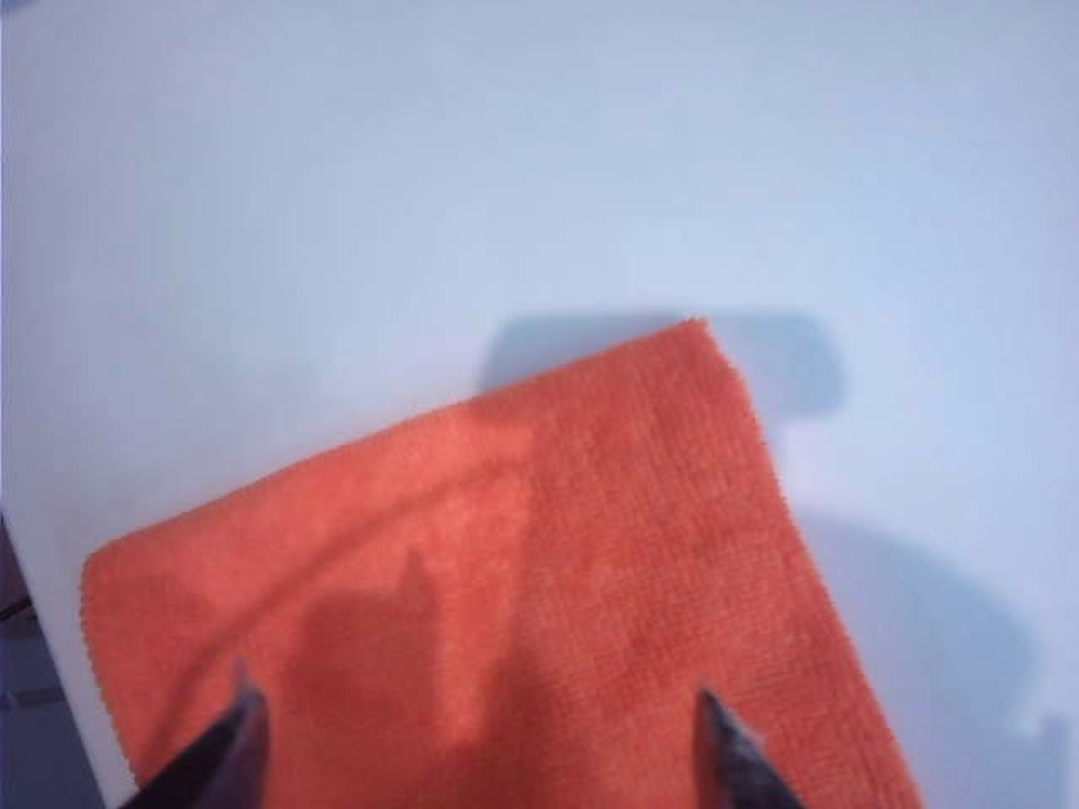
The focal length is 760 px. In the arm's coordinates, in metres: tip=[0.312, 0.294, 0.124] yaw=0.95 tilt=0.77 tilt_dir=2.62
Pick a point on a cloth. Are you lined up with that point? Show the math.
Cloth: at (506, 558)
Where the gripper would land, going straight down: (540, 646)
Error right in the picture ≈ -0.009 m
Error up in the picture ≈ 0.017 m
Picture right, in the arm's axes = (cos(yaw), sin(yaw)) = (cos(0.95), sin(0.95)) = (0.582, 0.813)
Picture up, in the arm's axes = (-sin(yaw), cos(yaw)) = (-0.813, 0.582)
Move = error right · picture right + error up · picture up = -0.009 · (0.582, 0.813) + 0.017 · (-0.813, 0.582) = (-0.019, 0.003) m
Target = tip + move = (0.312, 0.294) + (-0.019, 0.003) = (0.293, 0.297) m
Distance to move = √((-0.019)² + 0.003²) = 0.019 m
Lined up (within 0.02 m)? 0.019 < 0.02, so yes
